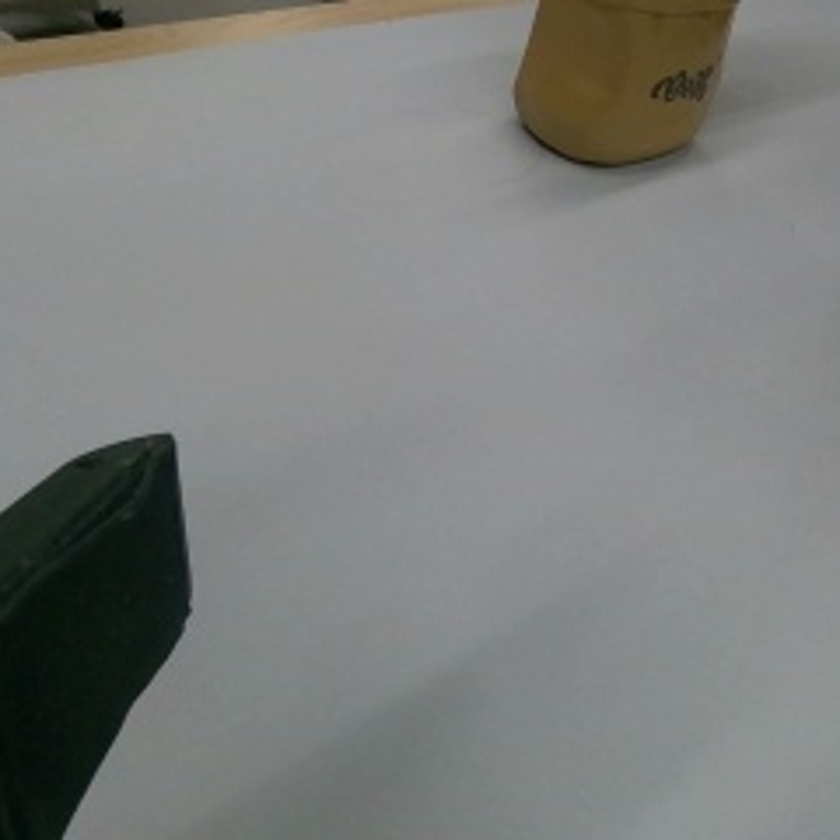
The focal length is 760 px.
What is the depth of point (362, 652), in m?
0.155
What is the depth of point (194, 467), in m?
0.185
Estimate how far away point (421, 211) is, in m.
0.277
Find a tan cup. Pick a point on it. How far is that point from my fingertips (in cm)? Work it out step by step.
Where the fingertips would meet: at (513, 471), depth ~ 11.4 cm
Tan cup: at (621, 64), depth ~ 28.4 cm
Ahead = object depth - fingertip depth = 28.4 - 11.4 = 17.0 cm
Right of the fingertips ~ 5.5 cm
Down from the fingertips ~ -14.1 cm
Distance = sqrt(ahead**2 + right**2 + down**2) = sqrt(17.0**2 + 5.5**2 + (-14.1)**2) = 22.8 cm
